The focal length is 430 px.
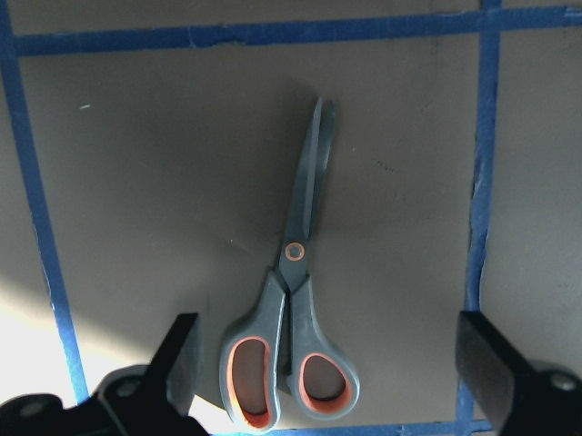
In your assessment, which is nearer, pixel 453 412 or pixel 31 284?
pixel 31 284

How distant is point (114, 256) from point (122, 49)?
0.357ft

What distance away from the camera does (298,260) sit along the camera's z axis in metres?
0.23

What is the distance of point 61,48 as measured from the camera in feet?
0.68

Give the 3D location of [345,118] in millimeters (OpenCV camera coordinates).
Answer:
(24, -50, 216)

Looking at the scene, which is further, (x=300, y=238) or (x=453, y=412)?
(x=453, y=412)

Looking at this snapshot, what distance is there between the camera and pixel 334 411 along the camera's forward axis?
25.2 cm

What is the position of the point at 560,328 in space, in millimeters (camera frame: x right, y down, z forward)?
(154, 66, 249)

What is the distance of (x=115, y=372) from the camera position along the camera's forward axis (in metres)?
0.23

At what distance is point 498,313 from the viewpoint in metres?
0.25

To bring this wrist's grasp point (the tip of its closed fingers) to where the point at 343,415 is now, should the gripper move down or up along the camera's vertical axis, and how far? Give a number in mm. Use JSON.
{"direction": "down", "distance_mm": 79}

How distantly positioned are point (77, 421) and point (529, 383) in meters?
0.11

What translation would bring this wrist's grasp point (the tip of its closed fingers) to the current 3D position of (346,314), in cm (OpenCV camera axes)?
(1.7, 1.8, 8.6)

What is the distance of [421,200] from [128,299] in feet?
0.56

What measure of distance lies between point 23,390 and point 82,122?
6.68 inches

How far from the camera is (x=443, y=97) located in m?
0.21

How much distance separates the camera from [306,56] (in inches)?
8.18

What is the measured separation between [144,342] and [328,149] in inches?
6.10

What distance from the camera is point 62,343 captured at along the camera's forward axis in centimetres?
24.9

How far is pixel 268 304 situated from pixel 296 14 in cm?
14.9

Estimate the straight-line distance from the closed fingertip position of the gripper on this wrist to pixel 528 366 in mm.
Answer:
69

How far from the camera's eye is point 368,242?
234 mm

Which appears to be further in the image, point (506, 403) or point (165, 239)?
point (165, 239)

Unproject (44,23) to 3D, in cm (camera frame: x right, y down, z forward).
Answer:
(-12.2, -9.3, 20.3)

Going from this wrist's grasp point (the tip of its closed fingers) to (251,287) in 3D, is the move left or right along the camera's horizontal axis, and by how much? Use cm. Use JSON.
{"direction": "left", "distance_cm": 3.8}

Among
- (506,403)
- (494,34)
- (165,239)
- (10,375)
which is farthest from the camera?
(10,375)

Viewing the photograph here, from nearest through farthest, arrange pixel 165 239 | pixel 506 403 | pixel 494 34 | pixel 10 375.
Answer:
pixel 506 403, pixel 494 34, pixel 165 239, pixel 10 375
